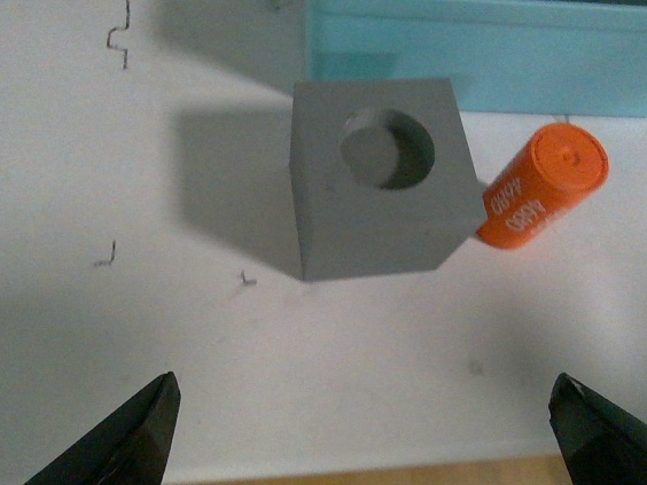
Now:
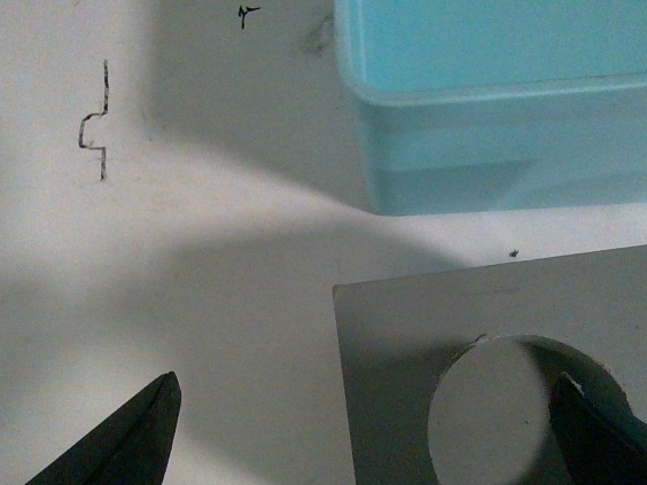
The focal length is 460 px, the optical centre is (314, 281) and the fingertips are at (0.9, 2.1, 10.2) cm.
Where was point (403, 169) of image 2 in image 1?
[330, 51]
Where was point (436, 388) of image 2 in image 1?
[344, 125]
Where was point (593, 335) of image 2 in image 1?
[418, 111]
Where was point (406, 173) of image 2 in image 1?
[332, 55]
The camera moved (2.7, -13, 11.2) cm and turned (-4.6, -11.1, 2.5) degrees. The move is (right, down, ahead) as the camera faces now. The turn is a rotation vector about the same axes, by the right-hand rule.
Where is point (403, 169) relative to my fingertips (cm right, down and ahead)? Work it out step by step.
In image 1: (330, 51)
Lens distortion: small
Corrected for the turn = (330, 51) rotated by (4.6, 11.1, -2.5) degrees = (412, -6)
Shift in y = -6 - 169 = -175 px
Pixels from centre = -6 - 281 = -287 px
Depth = (focal length * move down - pixels from centre * move ahead) / shift = (460 * (-13) - (-287) * 11.2) / (-175) = (-5980 - (-3214.4)) / (-175) = -2765.6 / (-175) = 15.8 cm
Right of the camera = (x - centre x) * depth / focal length = (403 - 314) * 15.8 / 460 = 3.1 cm
Down from the camera = (y - centre y) * depth / focal length = (169 - 281) * 15.8 / 460 = -3.8 cm
Offset = (right, down, depth) - fingertips = (3.1, -3.8, 15.8) - (0.9, 2.1, 10.2) = (2.2, -5.9, 5.6) cm
Between the fingers? no
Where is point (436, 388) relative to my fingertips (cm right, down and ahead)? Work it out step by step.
In image 1: (344, 125)
Lens distortion: small
Corrected for the turn = (344, 125) rotated by (4.6, 11.1, -2.5) degrees = (430, 74)
Shift in y = 74 - 388 = -314 px
Pixels from centre = 74 - 281 = -207 px
Depth = (focal length * move down - pixels from centre * move ahead) / shift = (460 * (-13) - (-207) * 11.2) / (-314) = (-5980 - (-2318.4)) / (-314) = -3661.6 / (-314) = 11.7 cm
Right of the camera = (x - centre x) * depth / focal length = (436 - 314) * 11.7 / 460 = 3.1 cm
Down from the camera = (y - centre y) * depth / focal length = (388 - 281) * 11.7 / 460 = 2.7 cm
Offset = (right, down, depth) - fingertips = (3.1, 2.7, 11.7) - (0.9, 2.1, 10.2) = (2.2, 0.6, 1.5) cm
Between the fingers? maybe
